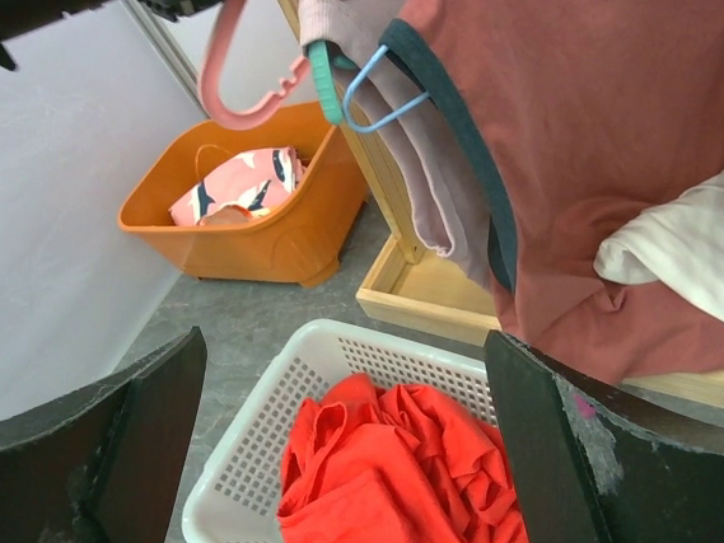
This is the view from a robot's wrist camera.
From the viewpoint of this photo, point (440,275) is 26.8 inches away.
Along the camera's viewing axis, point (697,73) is 16.2 inches out.
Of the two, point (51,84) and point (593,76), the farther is point (51,84).
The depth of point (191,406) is 5.3 inches.
